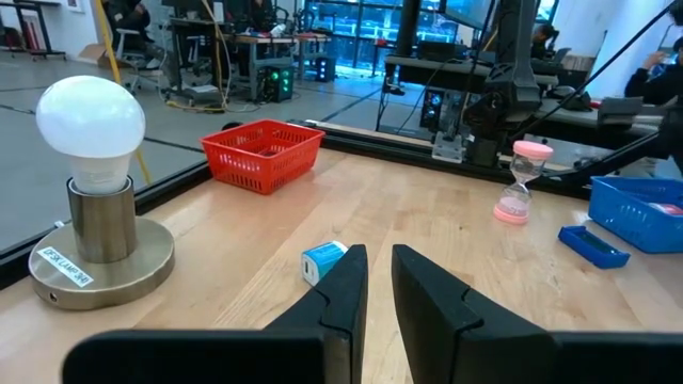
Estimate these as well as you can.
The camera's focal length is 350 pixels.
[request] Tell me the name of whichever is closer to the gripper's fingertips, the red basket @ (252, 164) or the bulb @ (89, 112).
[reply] The bulb
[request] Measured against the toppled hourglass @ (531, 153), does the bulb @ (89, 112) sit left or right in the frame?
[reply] Left
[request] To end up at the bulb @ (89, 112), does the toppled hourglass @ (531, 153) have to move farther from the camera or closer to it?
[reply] Closer
